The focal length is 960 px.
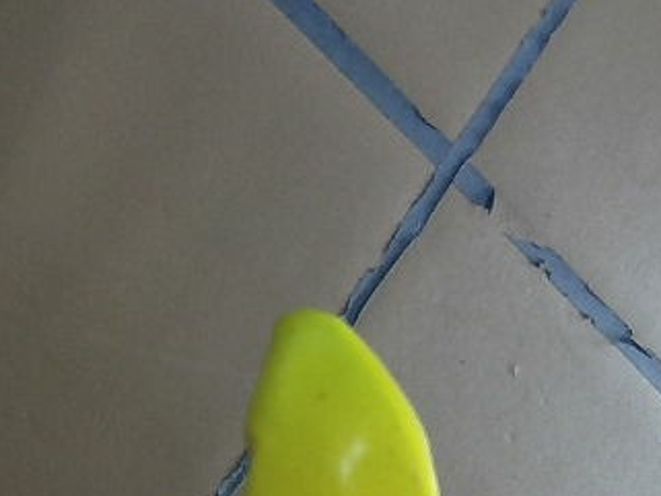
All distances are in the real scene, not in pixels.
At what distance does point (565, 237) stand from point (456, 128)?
0.07 metres

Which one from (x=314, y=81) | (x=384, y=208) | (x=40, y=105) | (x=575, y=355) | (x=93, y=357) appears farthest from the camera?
(x=575, y=355)

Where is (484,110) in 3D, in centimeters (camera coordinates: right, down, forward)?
(5.5, -4.9, 35.5)

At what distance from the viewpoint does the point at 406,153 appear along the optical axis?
13.40 inches

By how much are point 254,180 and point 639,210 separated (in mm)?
177

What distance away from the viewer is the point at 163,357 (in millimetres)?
305

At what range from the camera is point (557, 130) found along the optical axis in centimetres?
37.4

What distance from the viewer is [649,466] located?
44.0 centimetres

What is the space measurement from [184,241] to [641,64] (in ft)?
0.66

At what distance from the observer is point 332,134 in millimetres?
324

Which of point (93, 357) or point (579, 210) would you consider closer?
point (93, 357)

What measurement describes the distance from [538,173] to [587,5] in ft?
0.21

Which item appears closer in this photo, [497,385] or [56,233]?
[56,233]

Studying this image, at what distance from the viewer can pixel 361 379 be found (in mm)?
131

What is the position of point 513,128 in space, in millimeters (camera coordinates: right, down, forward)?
(66, -43, 364)

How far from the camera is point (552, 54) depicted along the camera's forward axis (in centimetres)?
36.7

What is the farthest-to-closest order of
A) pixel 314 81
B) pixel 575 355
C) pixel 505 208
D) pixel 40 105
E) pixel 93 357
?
1. pixel 575 355
2. pixel 505 208
3. pixel 314 81
4. pixel 93 357
5. pixel 40 105

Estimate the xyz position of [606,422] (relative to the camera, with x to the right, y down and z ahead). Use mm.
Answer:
(118, 76, 420)

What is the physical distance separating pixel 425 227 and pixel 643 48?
0.12 m

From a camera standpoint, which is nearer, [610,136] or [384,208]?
[384,208]

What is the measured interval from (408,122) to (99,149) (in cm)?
11.1

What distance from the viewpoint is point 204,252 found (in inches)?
12.06

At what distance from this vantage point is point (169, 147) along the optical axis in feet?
0.96
